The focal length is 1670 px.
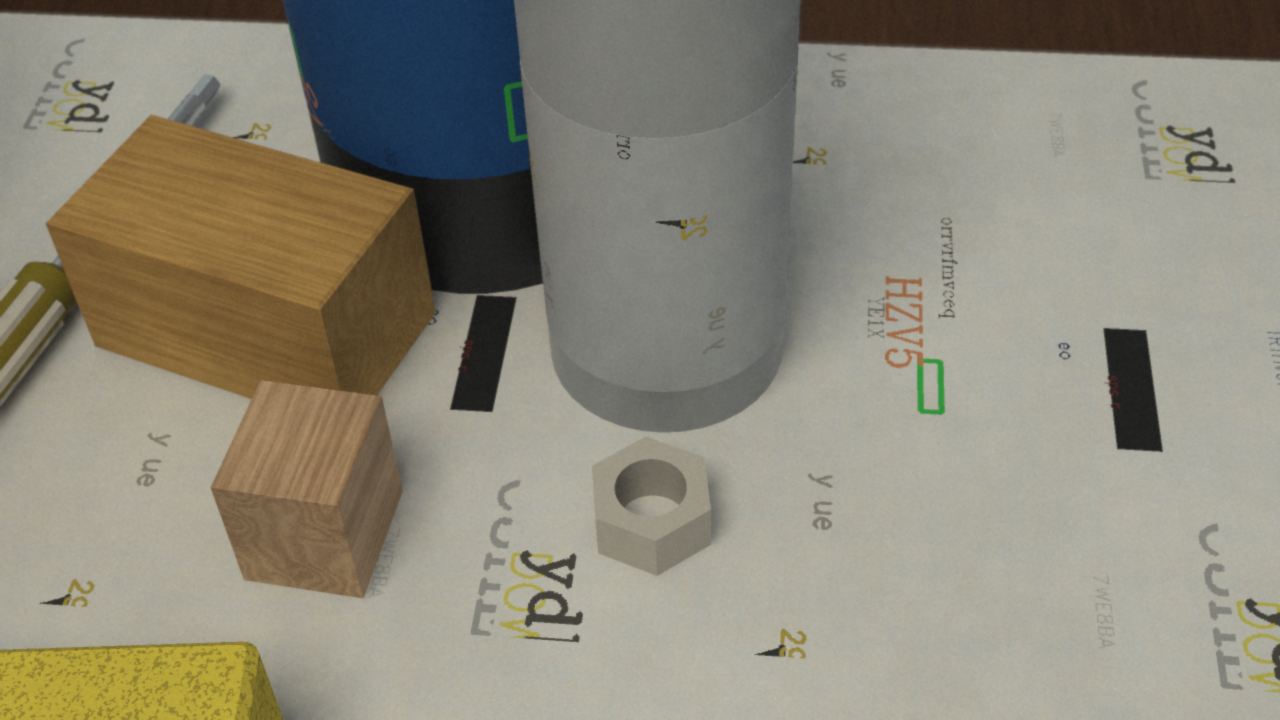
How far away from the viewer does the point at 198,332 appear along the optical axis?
399mm

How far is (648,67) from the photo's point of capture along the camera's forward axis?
1.052 feet

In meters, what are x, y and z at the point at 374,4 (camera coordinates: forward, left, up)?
(0.369, 0.059, 0.079)

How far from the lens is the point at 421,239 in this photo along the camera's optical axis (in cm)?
40.9

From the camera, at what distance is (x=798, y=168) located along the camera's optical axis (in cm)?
46.3

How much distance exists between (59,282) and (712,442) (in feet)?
0.561

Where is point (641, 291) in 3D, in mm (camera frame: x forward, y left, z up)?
(366, 0, 15)

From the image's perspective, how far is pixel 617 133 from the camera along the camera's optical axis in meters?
0.333

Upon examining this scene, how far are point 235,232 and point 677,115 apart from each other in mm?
119

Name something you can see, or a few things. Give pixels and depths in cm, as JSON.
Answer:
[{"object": "nut", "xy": [651, 478], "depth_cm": 38.4}]

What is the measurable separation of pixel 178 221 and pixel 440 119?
6.6 cm

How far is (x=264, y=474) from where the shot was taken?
352 millimetres

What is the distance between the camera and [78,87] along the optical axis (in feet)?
1.632

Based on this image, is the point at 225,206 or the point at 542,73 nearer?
the point at 542,73

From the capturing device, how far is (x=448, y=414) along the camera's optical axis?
407 mm

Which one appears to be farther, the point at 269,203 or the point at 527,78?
the point at 269,203

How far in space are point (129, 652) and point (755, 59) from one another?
166 millimetres

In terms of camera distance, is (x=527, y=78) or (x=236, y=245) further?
(x=236, y=245)
